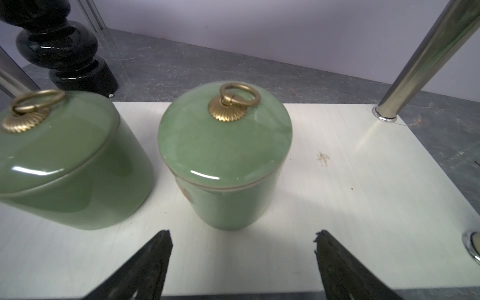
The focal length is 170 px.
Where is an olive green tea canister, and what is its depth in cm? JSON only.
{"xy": [77, 170], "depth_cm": 9.4}
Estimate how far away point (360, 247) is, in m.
0.140
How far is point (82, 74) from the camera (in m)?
0.301
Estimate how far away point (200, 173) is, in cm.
8.1
